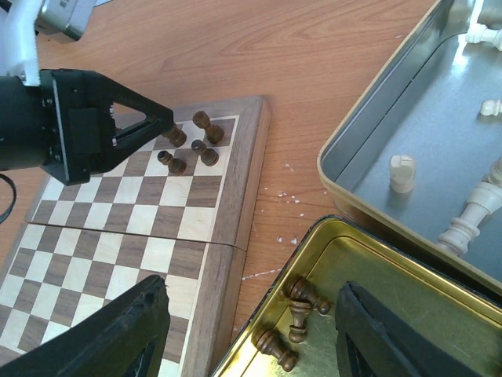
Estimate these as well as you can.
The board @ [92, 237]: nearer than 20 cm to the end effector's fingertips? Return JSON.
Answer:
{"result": false}
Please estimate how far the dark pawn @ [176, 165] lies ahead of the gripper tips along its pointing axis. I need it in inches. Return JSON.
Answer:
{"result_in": 7.4}
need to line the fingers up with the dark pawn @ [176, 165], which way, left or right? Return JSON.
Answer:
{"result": "left"}
